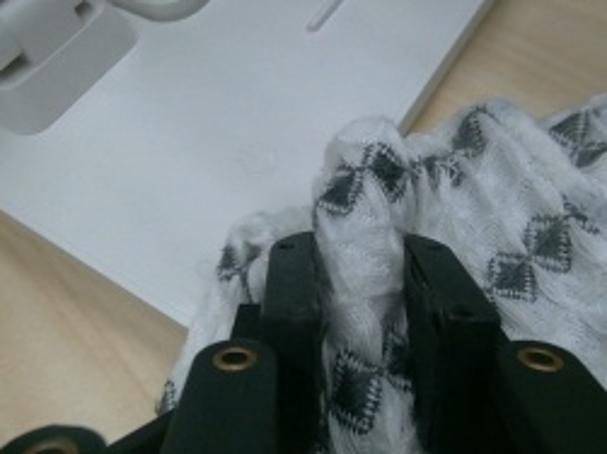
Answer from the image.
Between the cloth at (523,252) and point (18,13), what's closest to the camera?
1) the cloth at (523,252)
2) point (18,13)
-> 1
Which one is more in the foreground, point (557,230) or point (600,68)?
1) point (557,230)
2) point (600,68)
-> 1
Measure how far the cloth at (523,252) and point (586,317) are from each other. In cm, please.
-> 1.5 centimetres
Estimate the camera's range to point (349,97).
1) 8.6 centimetres
2) 2.7 centimetres
3) 15.4 centimetres
4) 4.8 centimetres
-> 3
depth of point (214,141)
1) 28.5 centimetres
2) 8.5 centimetres
3) 15.6 centimetres
-> 3
Which one is closer up, point (586,317) or point (216,172)?
1) point (216,172)
2) point (586,317)
-> 2
For the log: distance between point (557,230) and point (349,97)?
1) 13.6 centimetres
2) 4.5 centimetres
3) 7.8 centimetres
4) 23.6 centimetres
-> 3
